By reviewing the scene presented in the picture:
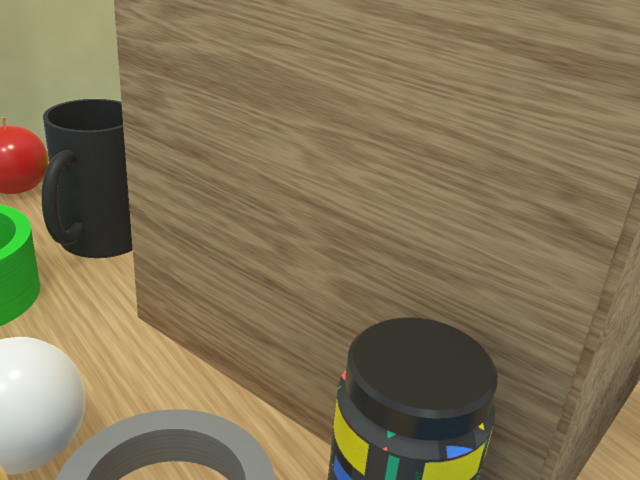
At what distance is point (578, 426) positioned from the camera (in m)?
0.31

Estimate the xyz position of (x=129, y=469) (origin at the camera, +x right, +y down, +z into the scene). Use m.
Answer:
(-0.099, 0.119, 0.366)

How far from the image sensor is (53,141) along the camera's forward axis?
49.7 cm

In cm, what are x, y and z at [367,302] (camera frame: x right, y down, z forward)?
(2.3, 3.0, 33.4)

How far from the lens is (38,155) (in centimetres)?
59.9

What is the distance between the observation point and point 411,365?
0.27 m

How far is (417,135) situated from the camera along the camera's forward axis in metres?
0.28

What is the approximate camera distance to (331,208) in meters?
0.33

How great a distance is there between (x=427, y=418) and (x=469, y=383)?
0.02 metres

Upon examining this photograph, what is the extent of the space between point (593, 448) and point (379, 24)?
269 millimetres

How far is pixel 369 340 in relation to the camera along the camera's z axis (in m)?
0.28

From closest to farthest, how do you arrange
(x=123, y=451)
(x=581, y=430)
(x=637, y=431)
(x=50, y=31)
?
(x=581, y=430), (x=123, y=451), (x=637, y=431), (x=50, y=31)

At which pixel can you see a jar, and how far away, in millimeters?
(413, 404), 249 millimeters

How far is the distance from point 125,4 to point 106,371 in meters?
0.22

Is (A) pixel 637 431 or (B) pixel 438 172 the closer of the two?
(B) pixel 438 172

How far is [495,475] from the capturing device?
32.1cm

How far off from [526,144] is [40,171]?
472 mm

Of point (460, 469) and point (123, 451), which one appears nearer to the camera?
point (460, 469)
